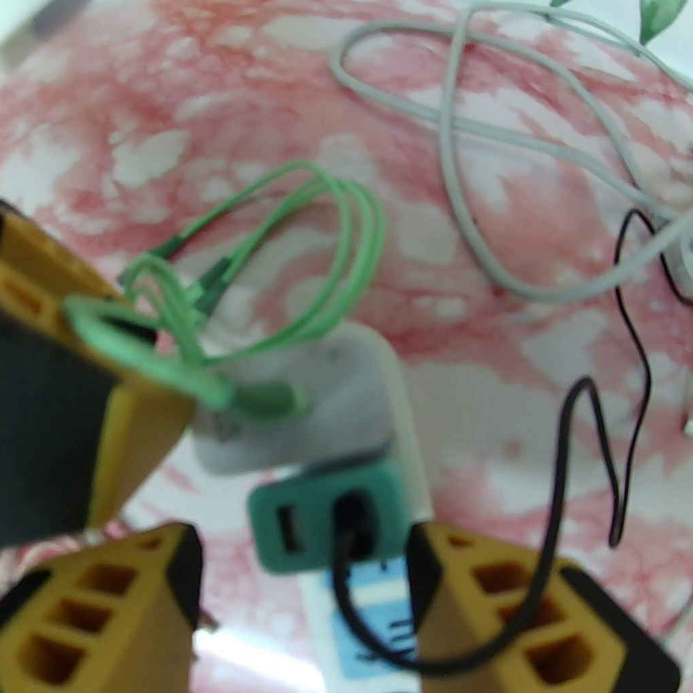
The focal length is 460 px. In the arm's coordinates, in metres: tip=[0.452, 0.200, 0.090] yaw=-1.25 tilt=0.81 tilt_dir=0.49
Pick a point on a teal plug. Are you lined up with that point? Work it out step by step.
Teal plug: at (311, 497)
Spot straight below the gripper: (323, 545)
Gap right in the picture ≈ -0.002 m
Gap up in the picture ≈ 0.012 m
Picture right, in the arm's axes = (cos(yaw), sin(yaw)) = (cos(-1.25), sin(-1.25)) = (0.315, -0.949)
Picture up, in the arm's axes = (-sin(yaw), cos(yaw)) = (0.949, 0.315)
Move = gap right · picture right + gap up · picture up = -0.002 · (0.315, -0.949) + 0.012 · (0.949, 0.315) = (0.011, 0.006) m
New position = tip + move = (0.452, 0.200) + (0.011, 0.006) = (0.463, 0.206) m
Distance to move = √(0.011² + 0.006²) = 0.013 m
Lined up (within 0.02 m)? 0.013 < 0.02, so yes
